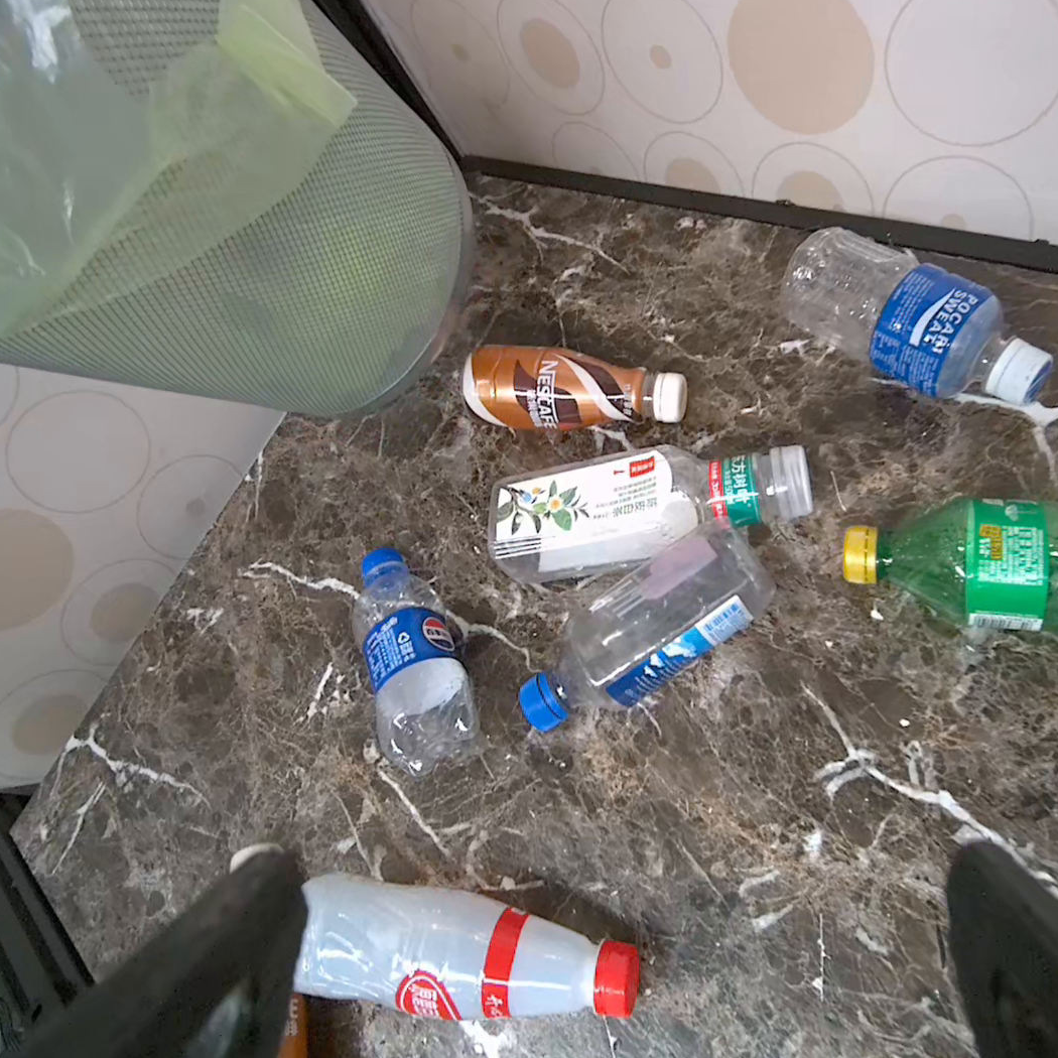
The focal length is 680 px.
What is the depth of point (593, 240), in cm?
59.9
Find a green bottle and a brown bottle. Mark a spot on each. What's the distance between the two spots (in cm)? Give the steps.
Green bottle: at (1011, 564), depth ≈ 32.1 cm
Brown bottle: at (527, 388), depth ≈ 48.3 cm
Gap across the image ≈ 27.2 cm
Depth gap = 48.3 - 32.1 = 16.2 cm
Straight-line distance = √(gap across the image² + depth gap²) = √(27.2² + 16.2²) = 31.7 cm
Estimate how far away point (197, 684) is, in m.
0.562
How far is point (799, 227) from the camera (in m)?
0.530
